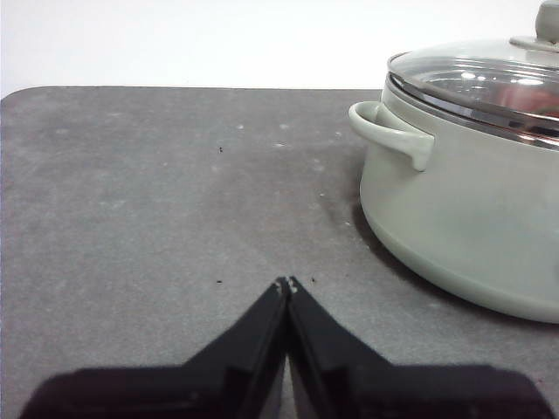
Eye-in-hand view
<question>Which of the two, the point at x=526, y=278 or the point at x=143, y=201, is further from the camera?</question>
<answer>The point at x=143, y=201</answer>
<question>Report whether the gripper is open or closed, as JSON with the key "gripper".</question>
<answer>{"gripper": "closed"}</answer>
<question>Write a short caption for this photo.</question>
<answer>Lidded pot on a grey tabletop</answer>
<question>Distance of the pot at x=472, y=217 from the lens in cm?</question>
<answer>About 24.6 cm</answer>
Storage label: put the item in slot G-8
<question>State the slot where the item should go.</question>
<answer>G-8</answer>
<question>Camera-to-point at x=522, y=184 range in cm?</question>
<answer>About 22.2 cm</answer>
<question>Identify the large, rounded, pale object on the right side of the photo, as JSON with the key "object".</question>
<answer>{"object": "pot"}</answer>
